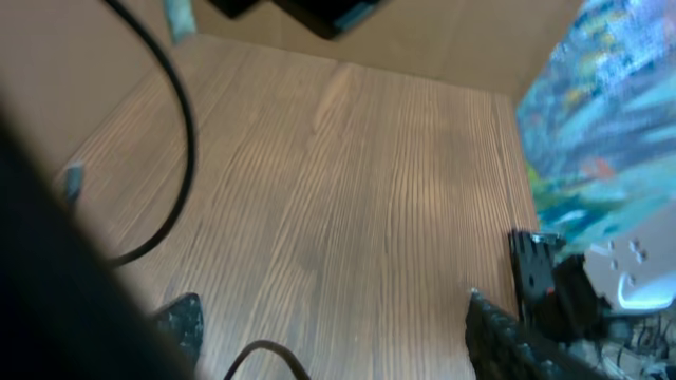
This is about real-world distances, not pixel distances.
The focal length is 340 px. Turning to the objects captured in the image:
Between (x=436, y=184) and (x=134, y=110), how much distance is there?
0.59m

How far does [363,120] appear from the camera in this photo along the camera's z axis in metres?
0.71

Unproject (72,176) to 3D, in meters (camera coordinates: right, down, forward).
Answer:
(-0.432, -0.023, 0.550)

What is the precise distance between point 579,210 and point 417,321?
949mm

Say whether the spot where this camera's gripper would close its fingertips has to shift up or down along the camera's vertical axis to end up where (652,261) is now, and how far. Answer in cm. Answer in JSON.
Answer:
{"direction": "down", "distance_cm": 2.4}

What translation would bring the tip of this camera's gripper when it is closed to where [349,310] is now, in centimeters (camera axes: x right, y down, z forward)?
(1.5, 13.0, 37.3)

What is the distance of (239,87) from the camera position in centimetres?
73.5

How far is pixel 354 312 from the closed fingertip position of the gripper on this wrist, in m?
0.40

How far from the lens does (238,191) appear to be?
1.866ft

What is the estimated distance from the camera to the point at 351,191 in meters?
0.59

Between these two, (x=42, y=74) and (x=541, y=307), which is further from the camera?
(x=42, y=74)

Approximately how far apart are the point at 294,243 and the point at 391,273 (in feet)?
0.50

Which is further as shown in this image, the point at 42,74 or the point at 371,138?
the point at 371,138

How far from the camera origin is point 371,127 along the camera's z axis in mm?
701

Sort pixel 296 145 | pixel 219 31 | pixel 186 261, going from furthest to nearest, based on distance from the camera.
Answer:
pixel 219 31, pixel 296 145, pixel 186 261

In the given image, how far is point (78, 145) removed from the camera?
1.932 feet

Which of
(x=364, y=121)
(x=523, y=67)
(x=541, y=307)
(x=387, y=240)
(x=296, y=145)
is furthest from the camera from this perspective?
(x=523, y=67)

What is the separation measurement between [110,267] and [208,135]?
0.28 m

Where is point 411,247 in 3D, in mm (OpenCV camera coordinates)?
(114, 89, 540)

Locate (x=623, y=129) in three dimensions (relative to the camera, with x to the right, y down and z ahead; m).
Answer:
(0.717, -0.155, 0.855)

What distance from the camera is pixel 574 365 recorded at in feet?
0.20

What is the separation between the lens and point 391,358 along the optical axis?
0.44m

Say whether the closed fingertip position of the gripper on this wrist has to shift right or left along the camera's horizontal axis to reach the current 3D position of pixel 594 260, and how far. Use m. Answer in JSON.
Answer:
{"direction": "right", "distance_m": 0.253}

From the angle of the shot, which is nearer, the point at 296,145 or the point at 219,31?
the point at 296,145

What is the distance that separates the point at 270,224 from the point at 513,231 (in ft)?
1.29

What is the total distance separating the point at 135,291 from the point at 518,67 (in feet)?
2.80

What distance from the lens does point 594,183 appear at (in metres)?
1.01
